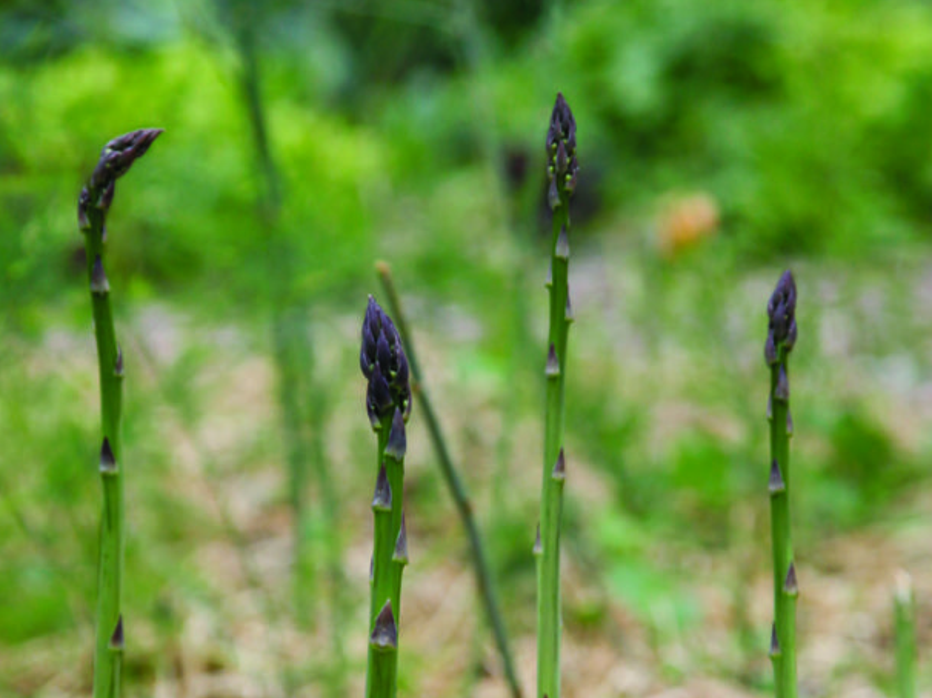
The distance from the camera to the asparagus tip located at (383, 366) is 29.5 cm.
